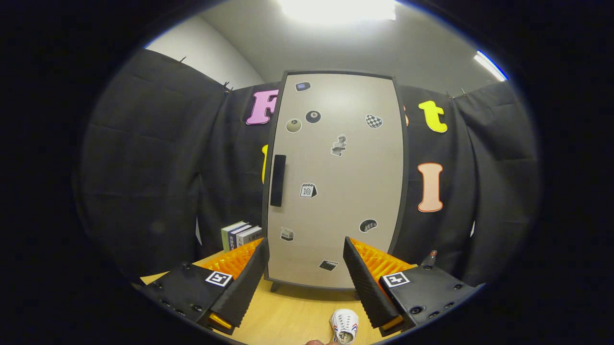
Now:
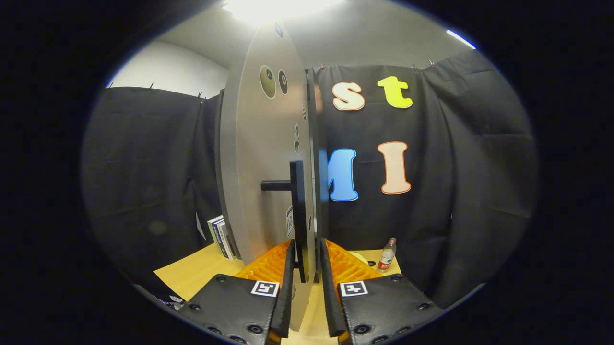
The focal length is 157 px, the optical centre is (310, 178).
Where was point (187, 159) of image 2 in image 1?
[200, 149]
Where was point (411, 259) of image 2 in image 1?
hidden
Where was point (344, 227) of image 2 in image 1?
hidden
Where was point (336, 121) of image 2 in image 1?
hidden
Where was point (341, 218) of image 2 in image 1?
hidden
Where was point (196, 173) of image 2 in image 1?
[207, 164]
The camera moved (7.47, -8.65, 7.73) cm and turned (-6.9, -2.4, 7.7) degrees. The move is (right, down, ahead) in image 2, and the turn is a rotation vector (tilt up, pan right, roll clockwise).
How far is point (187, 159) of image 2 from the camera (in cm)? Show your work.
In image 1: (200, 149)
Lens distortion: too large to triangulate
Estimated depth ~ 82.4 cm
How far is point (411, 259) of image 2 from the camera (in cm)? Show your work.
In image 1: hidden, so can't triangulate
Estimated depth ~ 69.9 cm
